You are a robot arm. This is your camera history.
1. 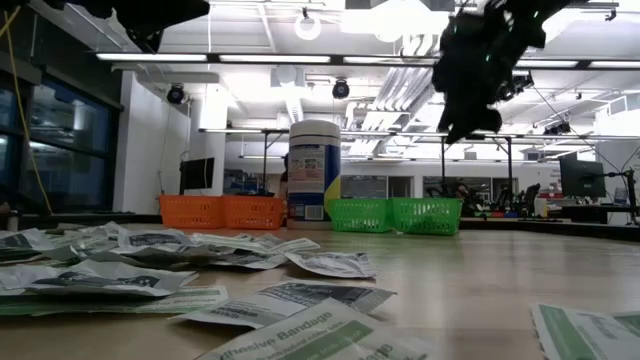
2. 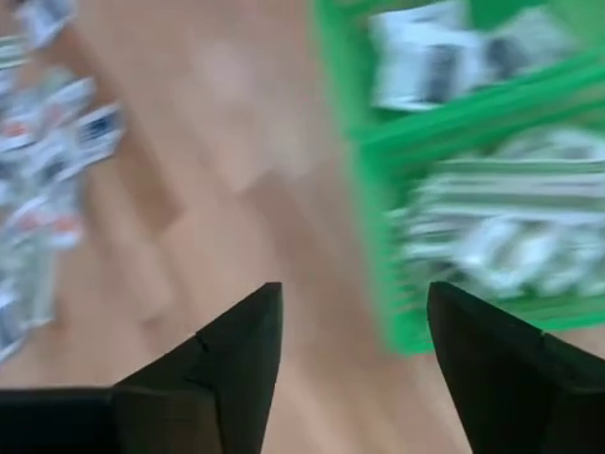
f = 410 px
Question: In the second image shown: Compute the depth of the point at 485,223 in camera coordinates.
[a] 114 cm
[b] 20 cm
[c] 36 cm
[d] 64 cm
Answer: b

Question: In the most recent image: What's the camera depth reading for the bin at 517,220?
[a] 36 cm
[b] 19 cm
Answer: b

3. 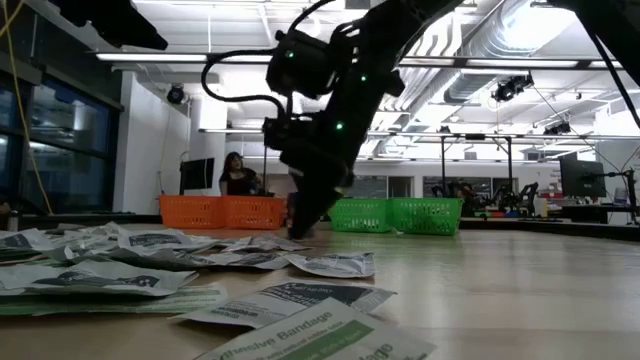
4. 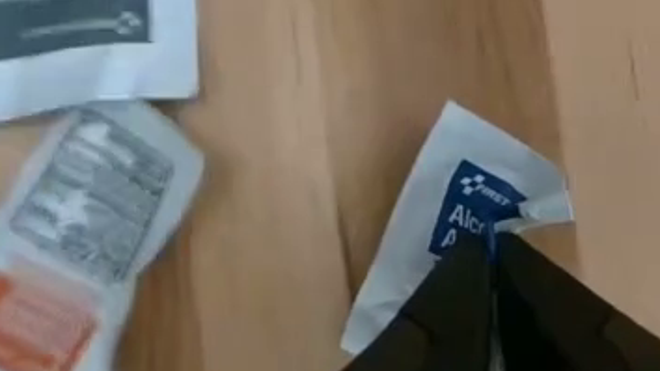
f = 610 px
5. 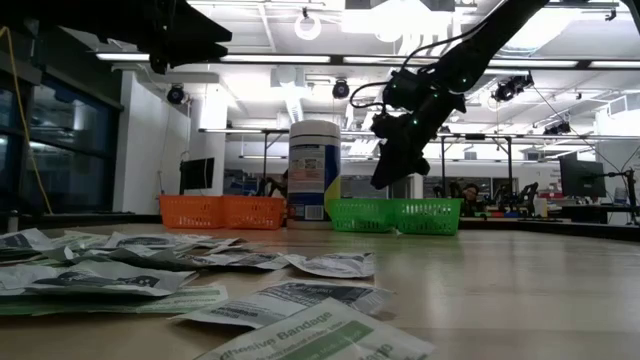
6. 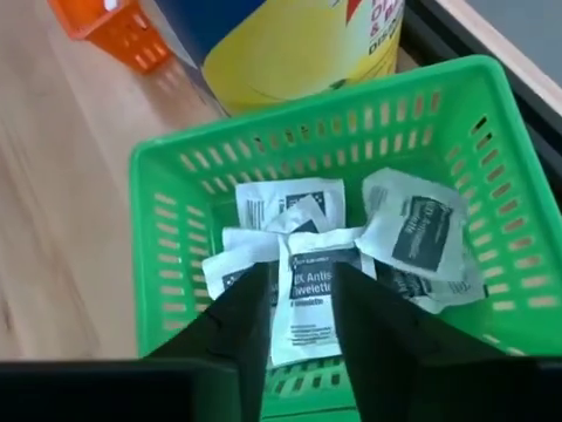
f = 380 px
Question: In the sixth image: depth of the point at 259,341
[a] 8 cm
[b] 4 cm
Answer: a

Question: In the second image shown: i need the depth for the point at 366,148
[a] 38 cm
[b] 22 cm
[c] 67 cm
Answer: b

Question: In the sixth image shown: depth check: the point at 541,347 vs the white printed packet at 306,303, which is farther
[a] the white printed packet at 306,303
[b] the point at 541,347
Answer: a

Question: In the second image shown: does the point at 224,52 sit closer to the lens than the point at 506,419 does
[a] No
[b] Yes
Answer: a

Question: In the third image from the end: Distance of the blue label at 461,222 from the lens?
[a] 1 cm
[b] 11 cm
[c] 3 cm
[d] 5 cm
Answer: b

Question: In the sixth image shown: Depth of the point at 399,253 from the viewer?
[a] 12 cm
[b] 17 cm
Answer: b

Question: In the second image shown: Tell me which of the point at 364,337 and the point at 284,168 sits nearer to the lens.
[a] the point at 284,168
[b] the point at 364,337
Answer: b

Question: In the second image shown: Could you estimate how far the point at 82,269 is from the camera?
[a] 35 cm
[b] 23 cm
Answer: a

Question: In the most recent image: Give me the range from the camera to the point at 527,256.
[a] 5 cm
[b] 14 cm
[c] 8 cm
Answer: b

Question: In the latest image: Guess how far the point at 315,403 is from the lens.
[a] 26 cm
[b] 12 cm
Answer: b

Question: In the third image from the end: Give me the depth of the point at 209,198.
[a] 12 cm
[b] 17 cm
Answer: a

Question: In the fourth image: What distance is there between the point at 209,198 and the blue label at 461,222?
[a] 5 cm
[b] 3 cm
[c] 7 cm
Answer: a

